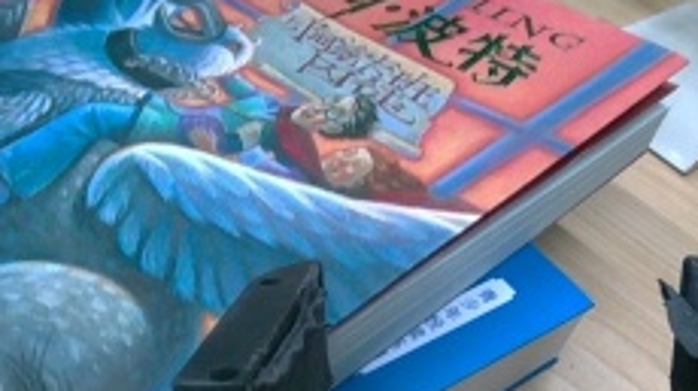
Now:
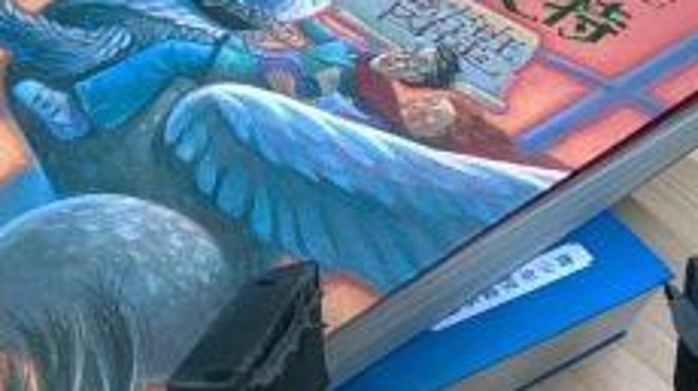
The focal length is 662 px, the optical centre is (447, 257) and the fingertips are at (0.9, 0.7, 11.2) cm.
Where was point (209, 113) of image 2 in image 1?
[131, 174]
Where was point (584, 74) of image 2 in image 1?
[495, 117]
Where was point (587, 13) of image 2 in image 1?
[499, 57]
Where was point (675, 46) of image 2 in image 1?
[581, 87]
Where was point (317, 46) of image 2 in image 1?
[238, 102]
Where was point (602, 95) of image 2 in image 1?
[512, 137]
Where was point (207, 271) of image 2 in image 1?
[131, 333]
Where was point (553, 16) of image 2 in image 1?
[467, 62]
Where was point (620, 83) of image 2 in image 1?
[530, 125]
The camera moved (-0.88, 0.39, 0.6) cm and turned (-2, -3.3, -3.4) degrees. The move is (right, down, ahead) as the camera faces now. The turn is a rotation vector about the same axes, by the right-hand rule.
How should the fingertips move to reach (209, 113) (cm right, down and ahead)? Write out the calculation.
In image 1: (131, 174)
Lens distortion: small
With the camera's turn undone = (131, 174) rotated by (2, 3.3, 3.4) degrees = (181, 136)
Shift in x = 181 - 209 = -28 px
Pixels from centre = 181 - 447 = -266 px
Depth = (focal length × move right - pixels from centre × move ahead) / shift = (662 × (-0.88) - (-266) × 0.6) / (-28) = (-582.56 - (-159.6)) / (-28) = -422.96 / (-28) = 15.1 cm
Right of the camera = (x - centre x) × depth / focal length = (209 - 447) × 15.1 / 662 = -5.4 cm
Down from the camera = (y - centre y) × depth / focal length = (113 - 257) × 15.1 / 662 = -3.3 cm
Offset = (right, down, depth) - fingertips = (-5.4, -3.3, 15.1) - (0.9, 0.7, 11.2) = (-6.3, -4.0, 3.9) cm
Between the fingers? no
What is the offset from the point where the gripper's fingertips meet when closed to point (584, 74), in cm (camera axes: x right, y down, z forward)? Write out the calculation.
In image 1: (495, 117)
Lens distortion: small
With the camera's turn undone = (495, 117) rotated by (2, 3.3, 3.4) degrees = (543, 96)
Shift in x = 543 - 584 = -41 px
Pixels from centre = 543 - 447 = 96 px
Depth = (focal length × move right - pixels from centre × move ahead) / shift = (662 × (-0.88) - 96 × 0.6) / (-41) = (-582.56 - 57.6) / (-41) = -640.16 / (-41) = 15.6 cm
Right of the camera = (x - centre x) × depth / focal length = (584 - 447) × 15.6 / 662 = 3.2 cm
Down from the camera = (y - centre y) × depth / focal length = (74 - 257) × 15.6 / 662 = -4.3 cm
Offset = (right, down, depth) - fingertips = (3.2, -4.3, 15.6) - (0.9, 0.7, 11.2) = (2.3, -5.0, 4.4) cm
Between the fingers? no
